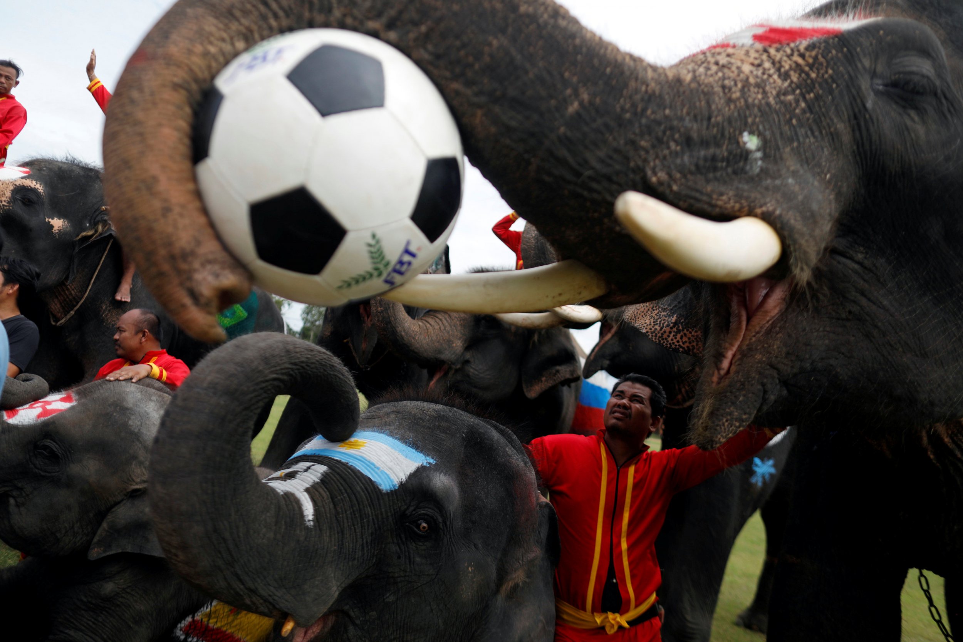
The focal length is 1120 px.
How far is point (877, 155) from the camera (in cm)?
107.2
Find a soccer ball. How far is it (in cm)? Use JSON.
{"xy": [328, 166], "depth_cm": 87.2}
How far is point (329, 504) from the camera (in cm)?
115.5
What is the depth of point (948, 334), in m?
1.11
